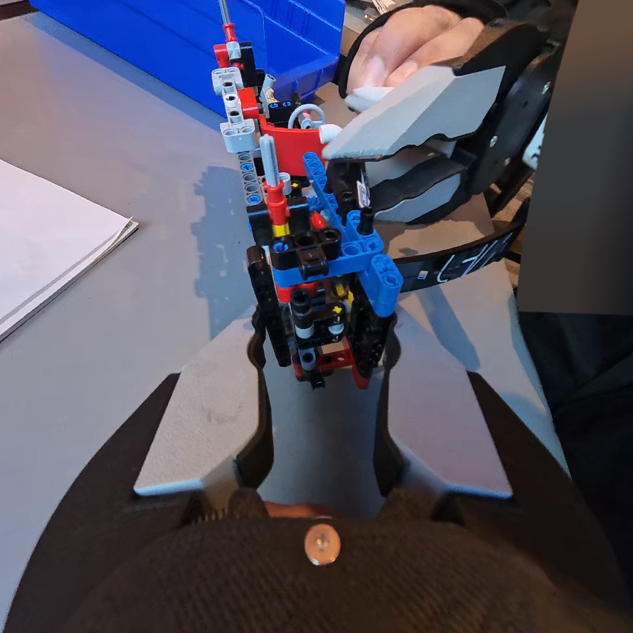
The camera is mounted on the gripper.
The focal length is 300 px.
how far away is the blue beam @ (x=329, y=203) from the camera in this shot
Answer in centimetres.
12.9 centimetres
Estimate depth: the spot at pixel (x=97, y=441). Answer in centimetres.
14.5 centimetres
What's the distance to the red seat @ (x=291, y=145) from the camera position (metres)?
0.164 metres
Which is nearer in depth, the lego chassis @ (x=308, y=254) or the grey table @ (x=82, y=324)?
The lego chassis
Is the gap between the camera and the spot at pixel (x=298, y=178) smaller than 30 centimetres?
Yes
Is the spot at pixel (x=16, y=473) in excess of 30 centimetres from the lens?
No
